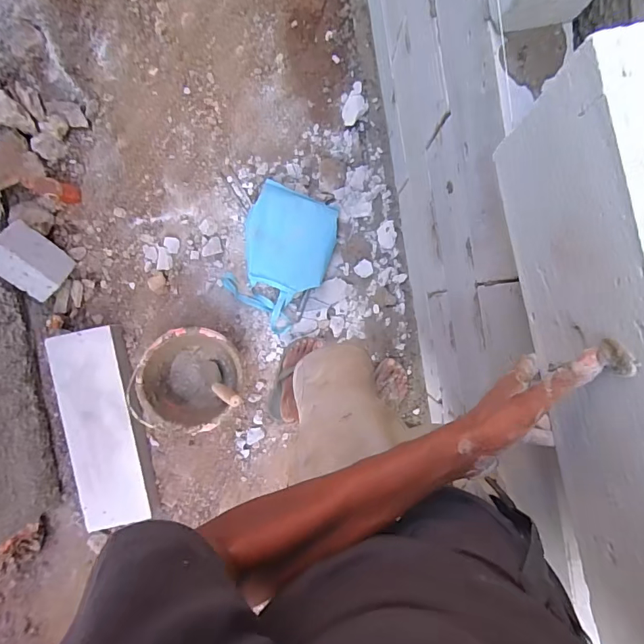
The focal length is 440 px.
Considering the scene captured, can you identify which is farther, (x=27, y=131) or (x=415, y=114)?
(x=27, y=131)

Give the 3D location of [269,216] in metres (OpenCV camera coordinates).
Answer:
(-0.149, -0.302, 1.258)

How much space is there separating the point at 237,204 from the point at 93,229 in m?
0.431

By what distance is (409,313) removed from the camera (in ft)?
4.287

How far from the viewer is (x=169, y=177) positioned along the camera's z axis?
4.230ft

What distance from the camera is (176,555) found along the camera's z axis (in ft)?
0.744

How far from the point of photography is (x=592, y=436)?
0.395 metres

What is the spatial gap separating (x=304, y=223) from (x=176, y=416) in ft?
2.138

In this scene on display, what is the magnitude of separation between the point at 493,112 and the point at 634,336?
0.371 metres

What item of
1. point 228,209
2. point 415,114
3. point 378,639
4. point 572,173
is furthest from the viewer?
point 228,209

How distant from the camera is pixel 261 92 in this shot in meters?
1.266

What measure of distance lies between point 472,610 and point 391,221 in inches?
43.86

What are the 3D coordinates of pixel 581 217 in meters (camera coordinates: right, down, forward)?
(0.209, -0.084, 0.354)

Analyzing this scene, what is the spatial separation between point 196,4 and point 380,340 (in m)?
1.079

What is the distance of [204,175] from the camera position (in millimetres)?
1295

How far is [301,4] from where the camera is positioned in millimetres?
1245

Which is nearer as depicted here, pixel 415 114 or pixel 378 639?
pixel 378 639

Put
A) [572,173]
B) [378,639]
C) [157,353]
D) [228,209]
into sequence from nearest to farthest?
[378,639], [572,173], [157,353], [228,209]

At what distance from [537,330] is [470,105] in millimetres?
361

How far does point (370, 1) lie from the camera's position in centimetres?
116.1

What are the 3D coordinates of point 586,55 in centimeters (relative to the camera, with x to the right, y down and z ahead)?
(18.6, -18.8, 31.0)

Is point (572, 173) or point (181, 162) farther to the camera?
point (181, 162)

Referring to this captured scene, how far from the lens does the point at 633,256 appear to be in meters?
0.303
